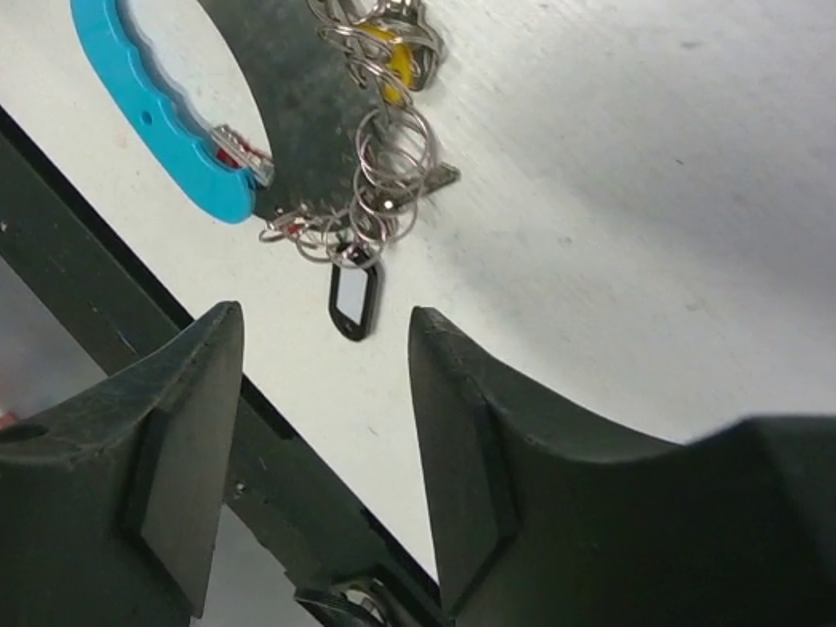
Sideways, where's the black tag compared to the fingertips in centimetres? 0.9 right
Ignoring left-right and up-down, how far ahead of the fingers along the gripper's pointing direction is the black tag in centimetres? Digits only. 6.7
